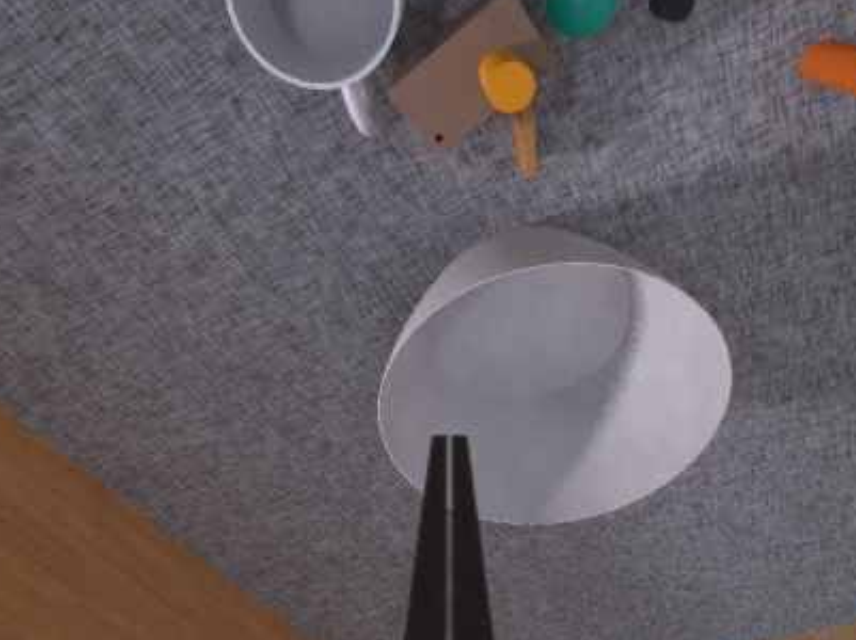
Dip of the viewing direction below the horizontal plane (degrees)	55°
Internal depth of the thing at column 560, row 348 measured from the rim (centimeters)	11.2 cm
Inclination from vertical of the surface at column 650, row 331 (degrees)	18°
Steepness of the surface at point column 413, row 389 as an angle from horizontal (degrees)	73°
